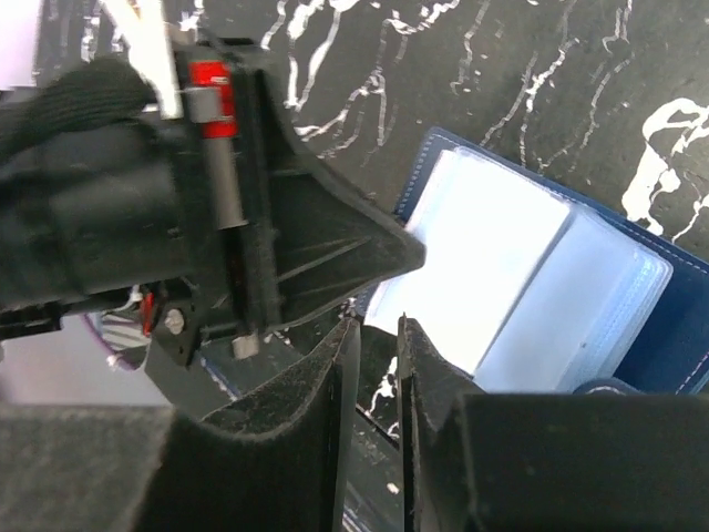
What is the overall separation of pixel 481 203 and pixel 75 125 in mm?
148

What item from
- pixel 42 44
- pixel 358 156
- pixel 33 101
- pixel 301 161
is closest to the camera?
pixel 33 101

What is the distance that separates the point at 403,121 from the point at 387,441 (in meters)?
0.18

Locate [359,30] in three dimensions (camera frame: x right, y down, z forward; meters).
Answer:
(0.003, -0.131, 0.267)

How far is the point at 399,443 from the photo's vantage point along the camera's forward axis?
0.27m

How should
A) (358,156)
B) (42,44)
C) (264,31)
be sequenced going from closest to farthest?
(358,156), (264,31), (42,44)

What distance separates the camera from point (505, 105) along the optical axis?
0.716 feet

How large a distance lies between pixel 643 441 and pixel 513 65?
0.22 metres

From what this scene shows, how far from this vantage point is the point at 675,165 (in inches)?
6.97

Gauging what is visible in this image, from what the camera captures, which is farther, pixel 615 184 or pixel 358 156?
pixel 358 156

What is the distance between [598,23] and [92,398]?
1.771 ft

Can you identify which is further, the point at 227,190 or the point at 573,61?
the point at 573,61

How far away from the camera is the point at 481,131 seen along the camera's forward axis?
22.7 centimetres

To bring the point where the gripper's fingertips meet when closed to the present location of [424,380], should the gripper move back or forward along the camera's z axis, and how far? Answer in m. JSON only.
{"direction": "back", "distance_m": 0.059}

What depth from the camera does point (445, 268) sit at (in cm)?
21.8

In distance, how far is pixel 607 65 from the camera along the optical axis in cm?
19.0

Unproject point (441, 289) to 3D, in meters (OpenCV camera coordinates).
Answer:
(0.041, 0.011, 0.221)

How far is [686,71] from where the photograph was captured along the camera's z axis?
17.3 centimetres

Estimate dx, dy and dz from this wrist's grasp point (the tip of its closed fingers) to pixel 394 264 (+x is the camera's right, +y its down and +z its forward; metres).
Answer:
(0.012, -0.020, 0.066)

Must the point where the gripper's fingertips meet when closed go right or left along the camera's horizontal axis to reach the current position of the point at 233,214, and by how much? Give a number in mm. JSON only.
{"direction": "left", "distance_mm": 43}

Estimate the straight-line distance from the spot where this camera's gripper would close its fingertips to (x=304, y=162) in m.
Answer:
0.06

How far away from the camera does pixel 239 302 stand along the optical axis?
17.3 centimetres

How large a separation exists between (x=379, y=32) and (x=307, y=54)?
0.175 feet

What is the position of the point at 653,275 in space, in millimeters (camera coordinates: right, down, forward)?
(108, 3, 164)

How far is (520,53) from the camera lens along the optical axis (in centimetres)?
21.3

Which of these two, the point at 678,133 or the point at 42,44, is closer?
the point at 678,133

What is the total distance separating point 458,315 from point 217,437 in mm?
185
